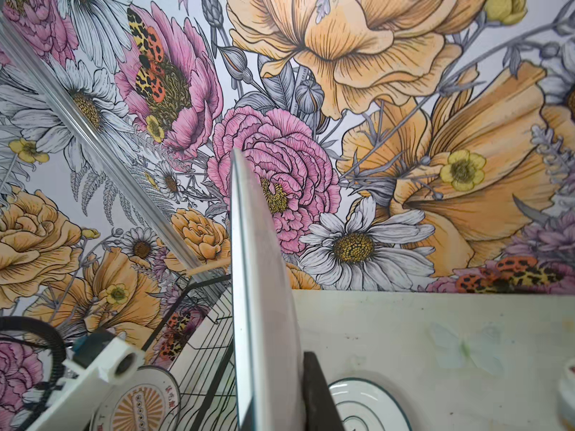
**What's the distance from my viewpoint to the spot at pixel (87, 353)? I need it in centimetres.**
21.3

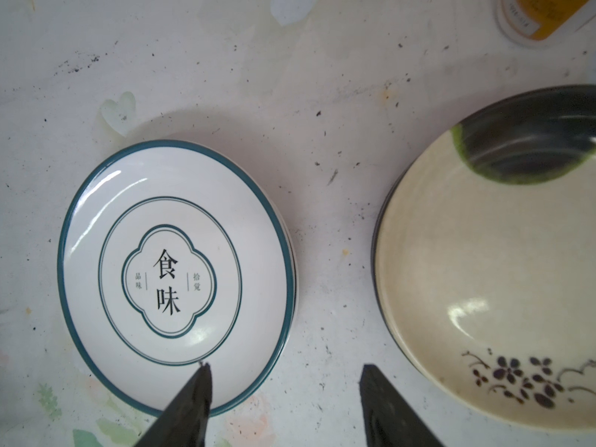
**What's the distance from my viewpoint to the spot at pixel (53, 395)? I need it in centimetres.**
21.9

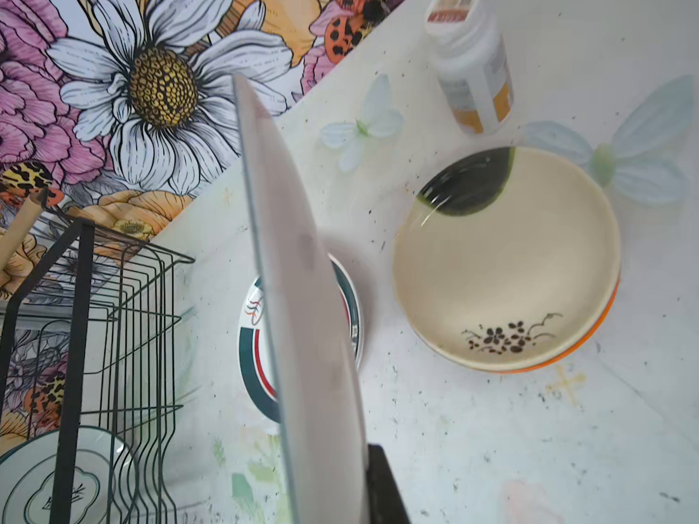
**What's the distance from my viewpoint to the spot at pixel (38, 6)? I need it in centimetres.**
32.7

